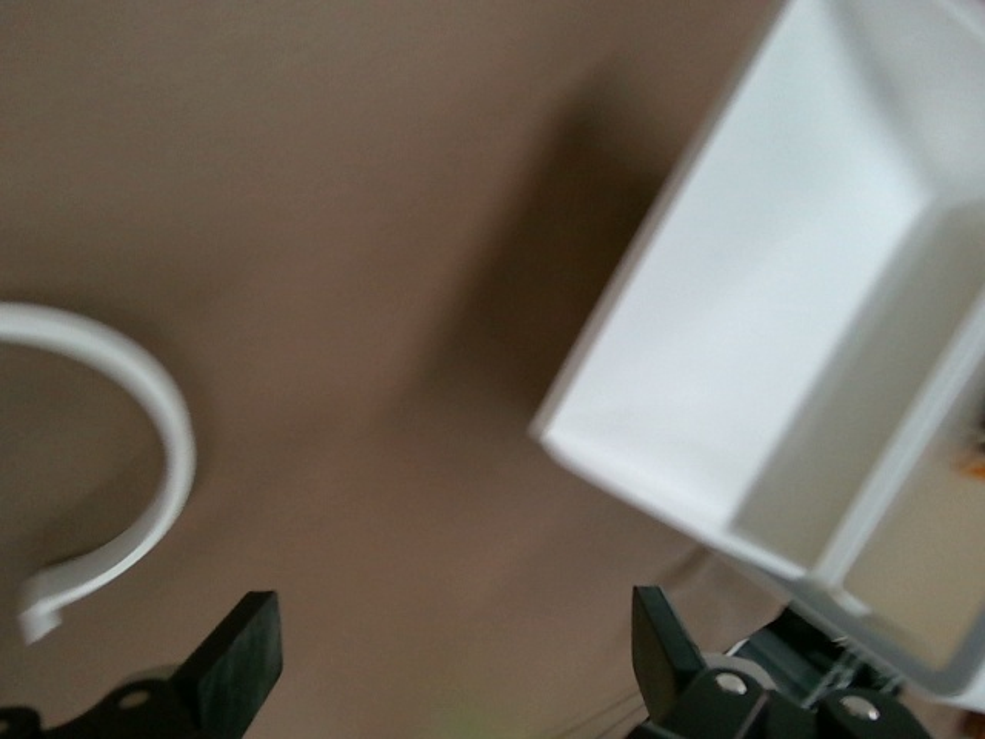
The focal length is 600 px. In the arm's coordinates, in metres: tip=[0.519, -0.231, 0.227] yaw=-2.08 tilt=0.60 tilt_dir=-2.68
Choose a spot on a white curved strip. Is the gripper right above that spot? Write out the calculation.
White curved strip: pixel (39, 327)
Where the gripper would land: (286, 351)
Gap right in the picture ≈ -0.111 m
Gap up in the picture ≈ 0.038 m
Picture right, in the arm's axes = (cos(yaw), sin(yaw)) = (cos(-2.08), sin(-2.08)) = (-0.487, -0.873)
Picture up, in the arm's axes = (-sin(yaw), cos(yaw)) = (0.873, -0.487)
Move = gap right × picture right + gap up × picture up = -0.111 × (-0.487, -0.873) + 0.038 × (0.873, -0.487) = (0.087, 0.078) m
Target = tip + move = (0.519, -0.231) + (0.087, 0.078) = (0.606, -0.153) m
Length of the move = √(0.087² + 0.078²) = 0.117 m
Lined up (within 0.02 m)? 0.117 ≥ 0.02, so no
